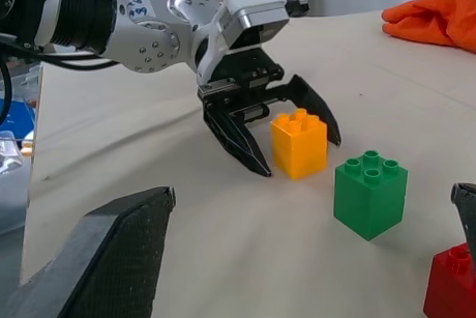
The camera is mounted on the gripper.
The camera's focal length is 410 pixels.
If you subtract the horizontal image position of the yellow-orange cube at pixel [298, 133] from that of the red cube at pixel [454, 306], measured from the left edge, is the result positive?
=> yes
In a top-to-bottom list of what's in the photo, would the red cube at pixel [454, 306] be placed ahead of the yellow-orange cube at pixel [298, 133]?
=> no
If the image were cropped to keep only x < width / 2, would the green cube at pixel [369, 182] be cut out?
=> yes
Which wording, closer to or farther from, turns 'the yellow-orange cube at pixel [298, 133] is ___ the lens than the red cube at pixel [454, 306]' into a correct statement?
=> farther from
Of the green cube at pixel [369, 182] or the red cube at pixel [454, 306], which would a right-moving sweep hit last?
=> the red cube
With equal real widths, which would appear narrower in the image: the red cube at pixel [454, 306] or the yellow-orange cube at pixel [298, 133]?
=> the yellow-orange cube
